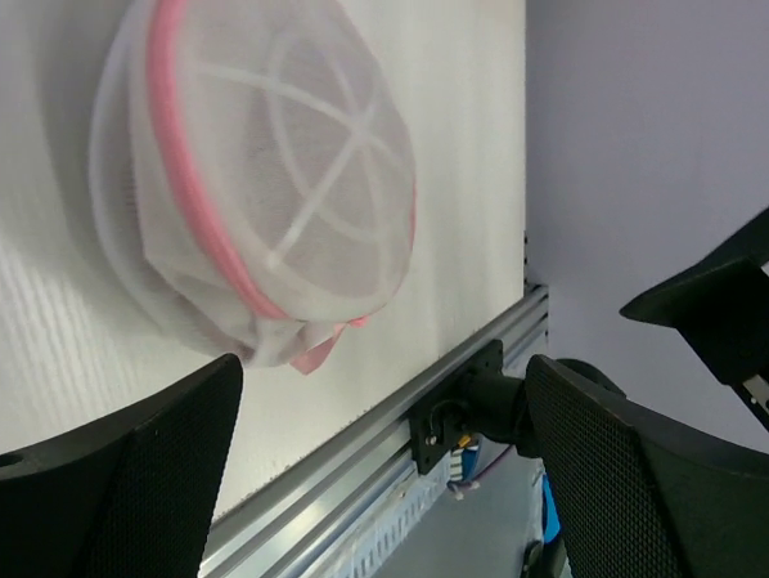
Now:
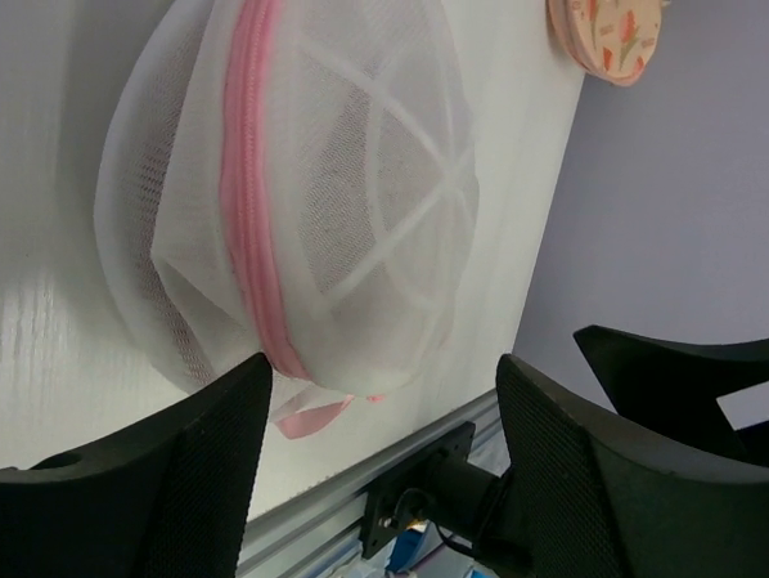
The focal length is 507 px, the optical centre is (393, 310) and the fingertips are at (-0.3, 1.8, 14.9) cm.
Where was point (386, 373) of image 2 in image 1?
[357, 299]
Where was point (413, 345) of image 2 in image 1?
[370, 275]
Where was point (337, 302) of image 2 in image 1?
[286, 253]
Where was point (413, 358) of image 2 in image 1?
[378, 282]
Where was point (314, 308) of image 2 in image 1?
[269, 262]
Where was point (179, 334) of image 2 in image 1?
[188, 313]
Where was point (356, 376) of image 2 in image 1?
[329, 307]
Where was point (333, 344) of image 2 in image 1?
[297, 286]
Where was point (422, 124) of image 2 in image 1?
[317, 95]
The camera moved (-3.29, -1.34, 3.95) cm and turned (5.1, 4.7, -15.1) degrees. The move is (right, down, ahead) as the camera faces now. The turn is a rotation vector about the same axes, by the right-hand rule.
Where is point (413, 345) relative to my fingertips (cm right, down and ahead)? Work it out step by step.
In image 1: (370, 275)
Lens distortion: small
With the camera's turn undone = (370, 275) rotated by (-5.1, -4.7, 15.1) degrees = (333, 309)
Shift in x = 333 - 413 = -80 px
Pixels from centre = 333 - 393 = -60 px
Depth = (focal length × move right - pixels from centre × move ahead) / shift = (507 × (-3.29) - (-60) × 3.95) / (-80) = (-1668.03 - (-237)) / (-80) = -1431.03 / (-80) = 17.9 cm
Right of the camera = (x - centre x) × depth / focal length = (413 - 393) × 17.9 / 507 = 0.7 cm
Down from the camera = (y - centre y) × depth / focal length = (345 - 310) × 17.9 / 507 = 1.2 cm
Offset = (right, down, depth) - fingertips = (0.7, 1.2, 17.9) - (-0.3, 1.8, 14.9) = (1.0, -0.6, 3.0) cm
Between the fingers? no
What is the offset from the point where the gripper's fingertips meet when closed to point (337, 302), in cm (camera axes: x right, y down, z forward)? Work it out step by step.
In image 1: (286, 253)
Lens distortion: small
With the camera's turn undone = (286, 253) rotated by (-5.1, -4.7, 15.1) degrees = (256, 266)
Shift in x = 256 - 337 = -81 px
Pixels from centre = 256 - 393 = -137 px
Depth = (focal length × move right - pixels from centre × move ahead) / shift = (507 × (-3.29) - (-137) × 3.95) / (-81) = (-1668.03 - (-541.15)) / (-81) = -1126.88 / (-81) = 13.9 cm
Right of the camera = (x - centre x) × depth / focal length = (337 - 393) × 13.9 / 507 = -1.5 cm
Down from the camera = (y - centre y) × depth / focal length = (302 - 310) × 13.9 / 507 = -0.2 cm
Offset = (right, down, depth) - fingertips = (-1.5, -0.2, 13.9) - (-0.3, 1.8, 14.9) = (-1.2, -2.0, -1.0) cm
Between the fingers? no
